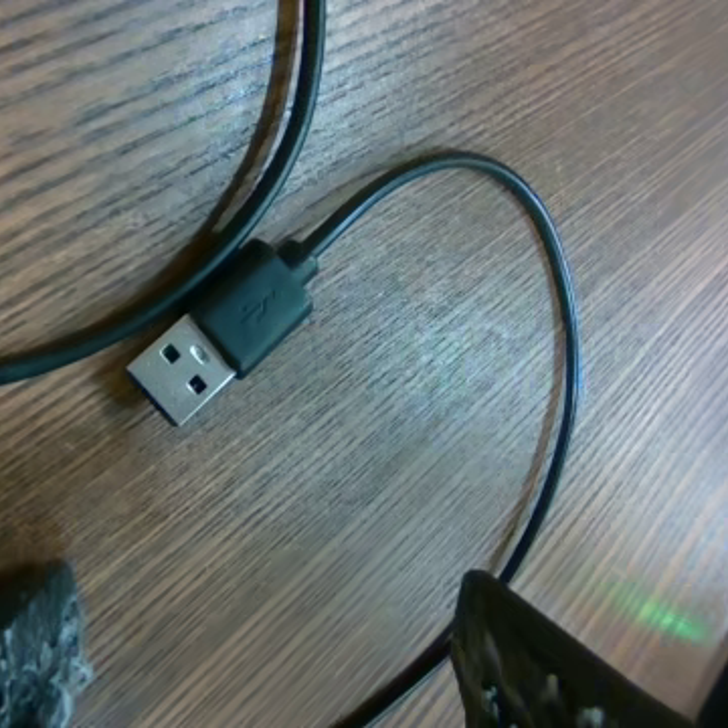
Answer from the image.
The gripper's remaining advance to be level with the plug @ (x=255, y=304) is 2.5 cm.
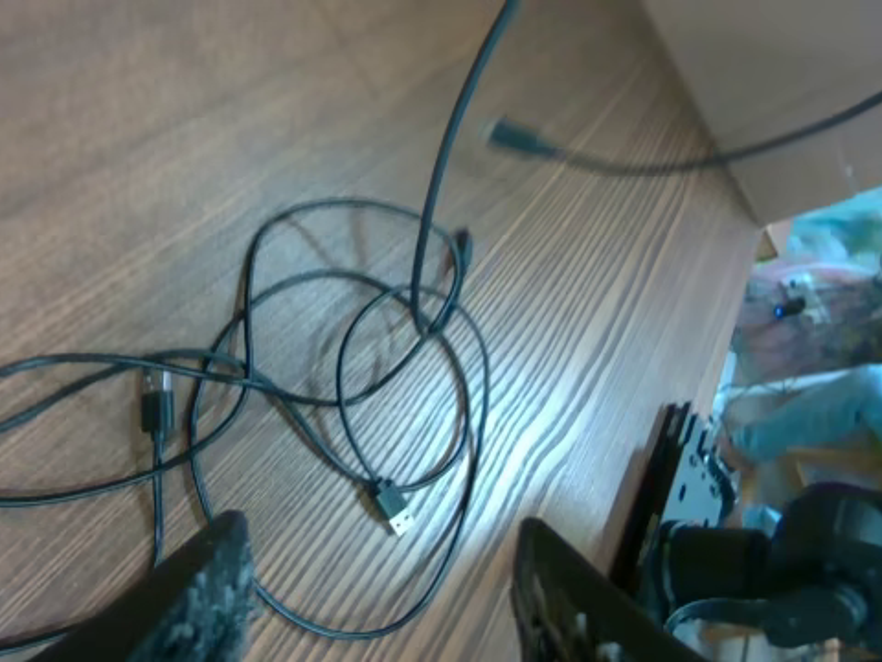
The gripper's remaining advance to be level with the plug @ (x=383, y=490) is 17.5 cm.
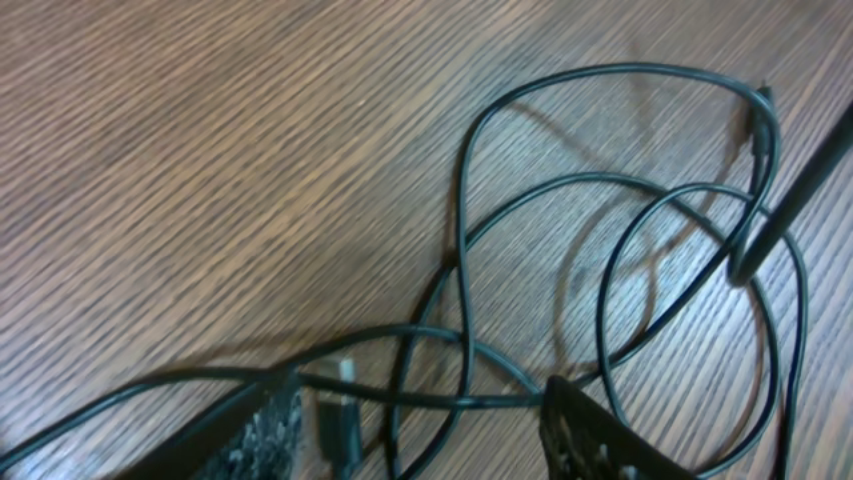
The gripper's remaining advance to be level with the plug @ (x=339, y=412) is 2.3 cm.
